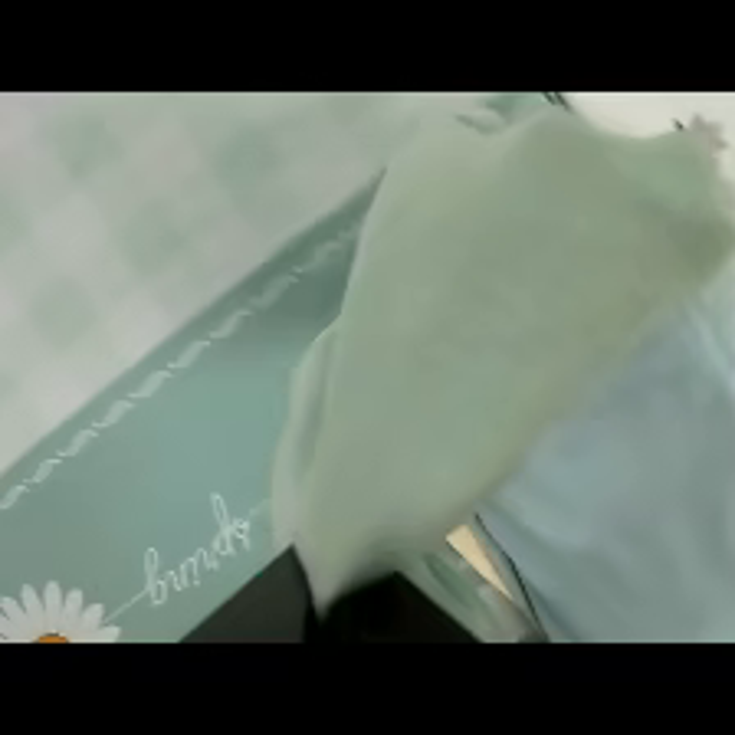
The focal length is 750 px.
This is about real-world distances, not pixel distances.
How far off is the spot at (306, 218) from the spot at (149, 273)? About 4.6 inches apart.
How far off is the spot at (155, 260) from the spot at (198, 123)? About 3.8 inches apart.
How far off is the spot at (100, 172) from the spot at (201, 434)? About 7.6 inches apart.
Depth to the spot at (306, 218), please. That's 19.5 inches.
